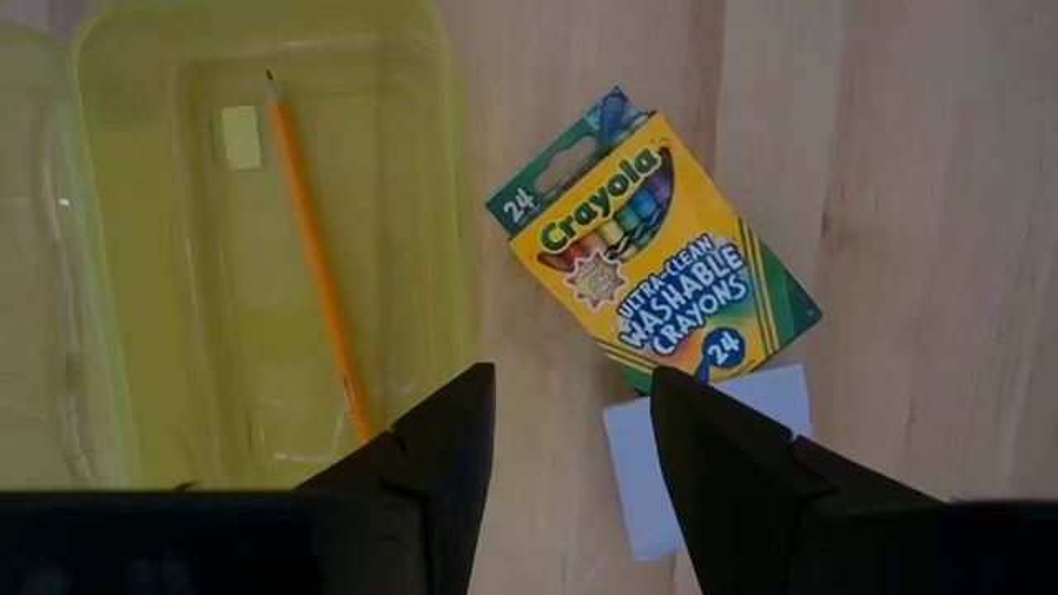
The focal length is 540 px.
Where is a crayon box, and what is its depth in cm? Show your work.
Position in the image: (653, 248)
Endpoints: (554, 143), (742, 374)
Size in pixels = sqrt((742 - 554)**2 + (374 - 143)**2) = 298 px
Physical size ~ 11.7 cm
Distance = focal length * physical size / size in pixels = 540 * 11.7 / 298 = 21.2 cm
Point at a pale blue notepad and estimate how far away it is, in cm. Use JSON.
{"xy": [642, 480], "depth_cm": 20.9}
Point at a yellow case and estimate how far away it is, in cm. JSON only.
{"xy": [250, 248], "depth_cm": 22.6}
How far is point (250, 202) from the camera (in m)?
0.223
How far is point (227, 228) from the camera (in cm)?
22.5
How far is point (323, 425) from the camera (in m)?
0.237
